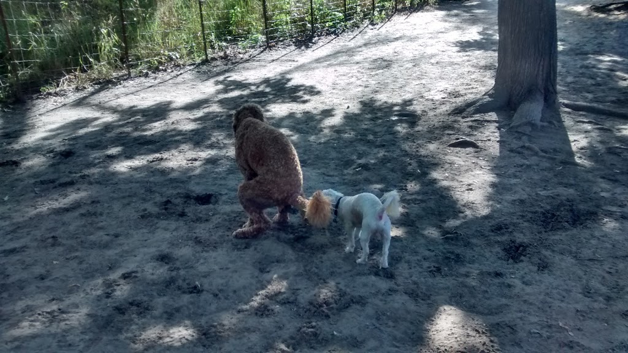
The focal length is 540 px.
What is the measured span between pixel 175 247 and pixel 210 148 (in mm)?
2465

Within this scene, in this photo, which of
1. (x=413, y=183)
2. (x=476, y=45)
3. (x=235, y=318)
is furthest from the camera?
(x=476, y=45)

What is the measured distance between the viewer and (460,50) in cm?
1141

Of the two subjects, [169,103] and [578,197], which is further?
[169,103]

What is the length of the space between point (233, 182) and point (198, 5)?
8458 millimetres

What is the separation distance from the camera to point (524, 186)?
562cm

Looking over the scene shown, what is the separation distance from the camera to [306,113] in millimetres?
8289

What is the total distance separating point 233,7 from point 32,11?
4635mm

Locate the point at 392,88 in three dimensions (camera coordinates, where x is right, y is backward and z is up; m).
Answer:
(1.34, -9.27, 1.51)

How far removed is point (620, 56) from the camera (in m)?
9.88

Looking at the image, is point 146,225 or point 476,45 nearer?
point 146,225

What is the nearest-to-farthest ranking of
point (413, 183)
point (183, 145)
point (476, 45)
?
1. point (413, 183)
2. point (183, 145)
3. point (476, 45)

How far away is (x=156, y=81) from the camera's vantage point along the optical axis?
10797 millimetres

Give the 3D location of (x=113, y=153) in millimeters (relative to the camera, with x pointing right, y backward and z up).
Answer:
(-2566, -6898, 290)

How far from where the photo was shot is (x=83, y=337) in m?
3.53

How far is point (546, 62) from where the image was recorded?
295 inches

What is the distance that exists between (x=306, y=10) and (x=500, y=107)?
7.53 m

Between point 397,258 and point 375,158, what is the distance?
2254 mm

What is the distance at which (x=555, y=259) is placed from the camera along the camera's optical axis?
4375 millimetres

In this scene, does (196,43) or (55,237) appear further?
(196,43)

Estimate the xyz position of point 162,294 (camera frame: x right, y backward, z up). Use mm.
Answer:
(-1128, -4027, -878)

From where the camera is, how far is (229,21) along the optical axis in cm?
1345

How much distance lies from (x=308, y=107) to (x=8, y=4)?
749cm
